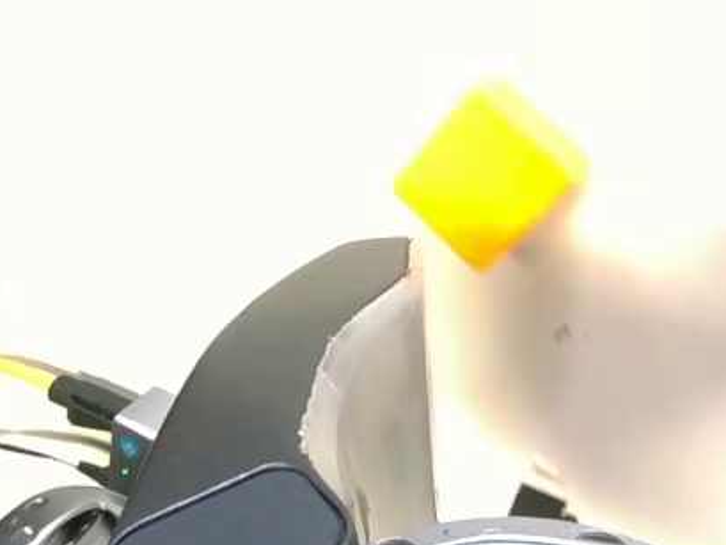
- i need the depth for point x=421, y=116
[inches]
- Approximately 9.5 inches
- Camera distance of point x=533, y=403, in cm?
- Approximately 26.1 centimetres
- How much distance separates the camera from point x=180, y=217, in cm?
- Approximately 29.2 centimetres
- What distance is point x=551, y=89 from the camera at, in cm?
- Approximately 22.2 centimetres
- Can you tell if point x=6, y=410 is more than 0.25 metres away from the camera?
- Yep
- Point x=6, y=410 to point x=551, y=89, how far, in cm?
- Approximately 31.9 centimetres
